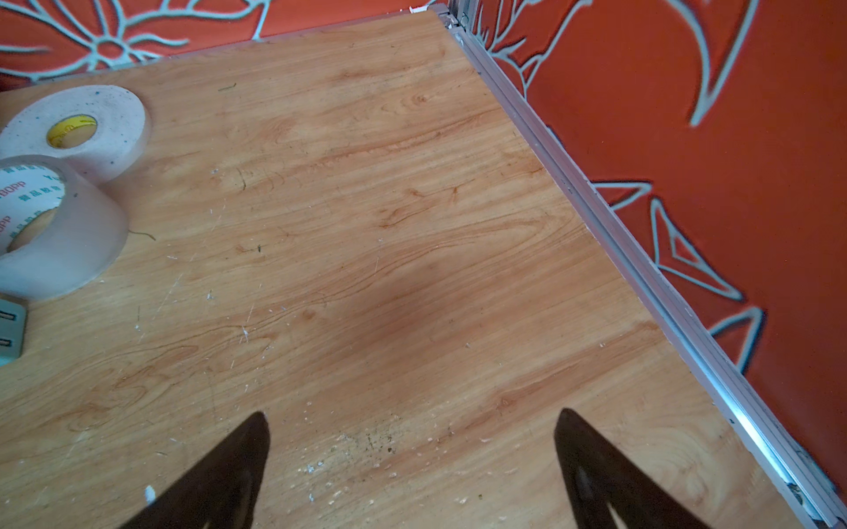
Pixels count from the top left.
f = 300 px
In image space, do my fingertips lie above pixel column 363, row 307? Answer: no
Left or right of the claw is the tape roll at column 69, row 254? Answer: left
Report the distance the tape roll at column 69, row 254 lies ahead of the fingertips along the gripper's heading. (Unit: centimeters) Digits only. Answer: 13.0
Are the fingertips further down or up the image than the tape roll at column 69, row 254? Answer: down
